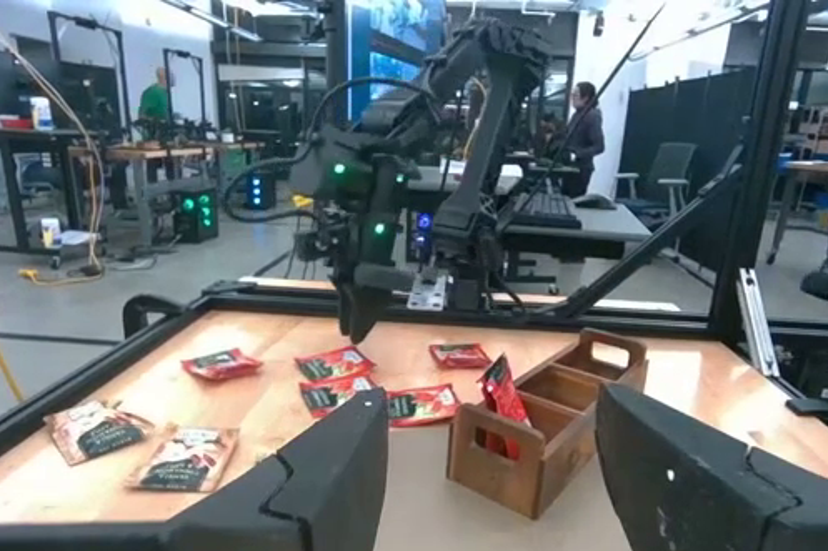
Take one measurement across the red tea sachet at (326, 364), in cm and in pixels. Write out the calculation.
Real size ≈ 7.7 cm
Opposite edges: (300, 369), (367, 358)
Size in the image = √((367 - 300)² + (369 - 358)²) = 68 px
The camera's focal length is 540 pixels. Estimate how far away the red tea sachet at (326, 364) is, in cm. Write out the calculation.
Distance = focal length · real size / size in the image = 540 · 7.7 / 68 = 61.1 cm
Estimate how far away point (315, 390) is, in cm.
54.5
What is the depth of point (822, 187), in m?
4.647
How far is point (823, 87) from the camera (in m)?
4.331
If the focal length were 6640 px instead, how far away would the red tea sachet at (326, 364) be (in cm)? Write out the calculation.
Distance = focal length · real size / size in the image = 6640 · 7.7 / 68 = 751.9 cm
